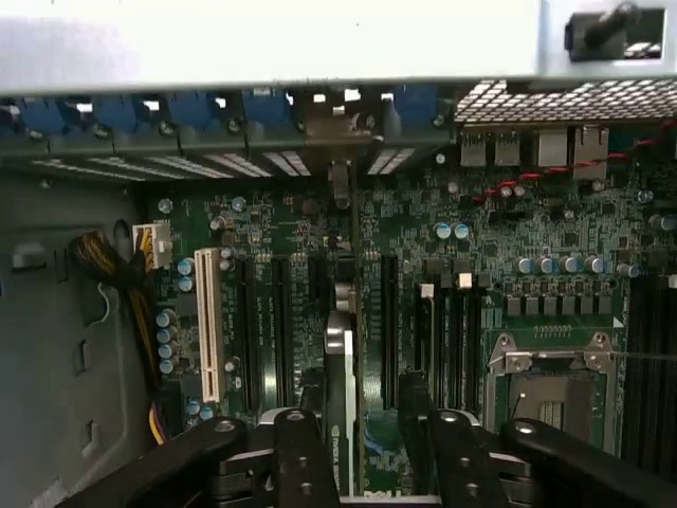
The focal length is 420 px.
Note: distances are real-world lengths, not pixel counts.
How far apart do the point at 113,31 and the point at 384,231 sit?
0.171m

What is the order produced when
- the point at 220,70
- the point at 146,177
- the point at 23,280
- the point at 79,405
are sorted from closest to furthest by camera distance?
the point at 220,70 → the point at 23,280 → the point at 79,405 → the point at 146,177

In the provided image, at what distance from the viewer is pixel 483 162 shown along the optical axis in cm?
21.6

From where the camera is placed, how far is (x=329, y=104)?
124 millimetres

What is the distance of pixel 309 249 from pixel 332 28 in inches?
6.28

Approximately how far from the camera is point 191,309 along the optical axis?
0.776 feet

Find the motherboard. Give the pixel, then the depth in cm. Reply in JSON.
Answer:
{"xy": [530, 234], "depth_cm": 23.5}

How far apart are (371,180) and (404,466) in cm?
17.1

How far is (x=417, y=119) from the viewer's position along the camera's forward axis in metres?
0.121

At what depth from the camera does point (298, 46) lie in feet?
0.275

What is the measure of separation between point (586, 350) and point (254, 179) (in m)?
0.214

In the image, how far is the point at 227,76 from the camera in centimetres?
8.5

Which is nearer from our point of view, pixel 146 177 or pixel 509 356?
pixel 146 177

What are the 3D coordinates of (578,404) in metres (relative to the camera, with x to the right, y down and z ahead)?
(0.142, 0.086, 0.243)

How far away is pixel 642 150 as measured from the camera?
0.229 meters

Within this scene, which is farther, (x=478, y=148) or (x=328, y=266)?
(x=328, y=266)

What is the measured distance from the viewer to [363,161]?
170mm

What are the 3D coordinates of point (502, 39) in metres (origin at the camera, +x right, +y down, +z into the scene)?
(0.033, -0.044, 0.083)
